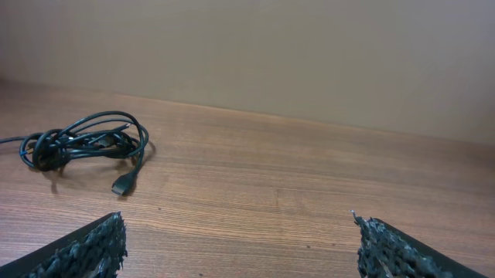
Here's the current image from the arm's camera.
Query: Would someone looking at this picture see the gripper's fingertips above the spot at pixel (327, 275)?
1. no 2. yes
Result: 2.
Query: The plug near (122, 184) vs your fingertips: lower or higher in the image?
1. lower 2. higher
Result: 2.
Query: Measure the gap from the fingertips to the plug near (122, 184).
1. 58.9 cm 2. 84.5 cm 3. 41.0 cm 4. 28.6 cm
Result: 4.
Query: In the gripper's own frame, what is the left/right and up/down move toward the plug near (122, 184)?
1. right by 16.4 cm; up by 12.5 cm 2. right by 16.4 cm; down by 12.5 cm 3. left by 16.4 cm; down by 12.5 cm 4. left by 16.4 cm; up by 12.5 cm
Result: 3.
